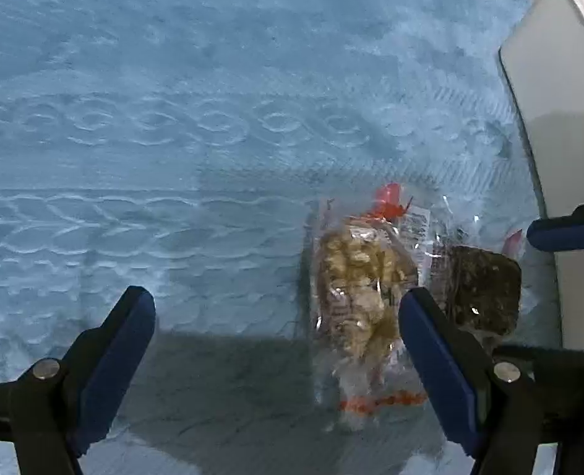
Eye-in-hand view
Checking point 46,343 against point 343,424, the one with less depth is point 46,343.
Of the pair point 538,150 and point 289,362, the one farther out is point 538,150.
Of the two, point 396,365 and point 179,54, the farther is point 179,54.
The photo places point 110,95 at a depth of 15.1cm.
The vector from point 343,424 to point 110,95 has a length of 17.7cm.
